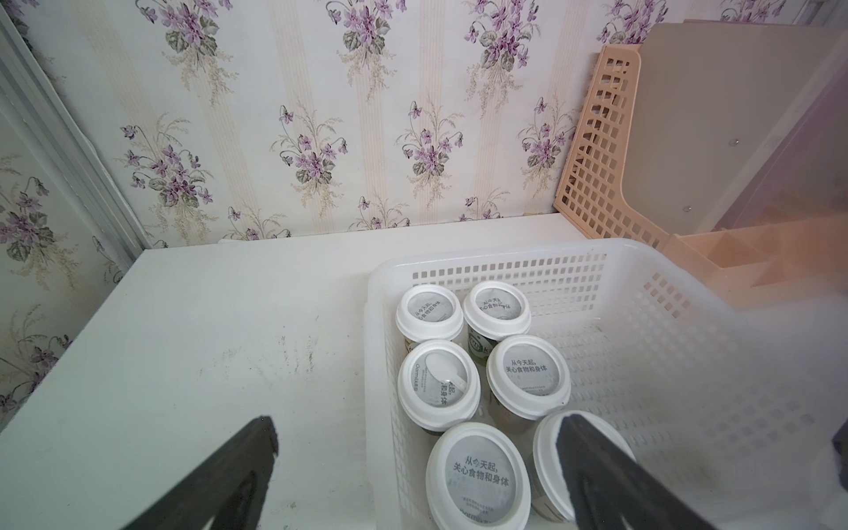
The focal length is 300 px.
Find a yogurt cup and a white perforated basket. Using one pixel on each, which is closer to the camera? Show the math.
Yogurt cup: at (478, 482), depth ~ 20.3 cm
White perforated basket: at (720, 422), depth ~ 28.4 cm
Depths: 20.3 < 28.4
Closer to the camera: yogurt cup
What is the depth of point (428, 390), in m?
0.248
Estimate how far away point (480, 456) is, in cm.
21.4
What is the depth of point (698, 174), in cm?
40.8
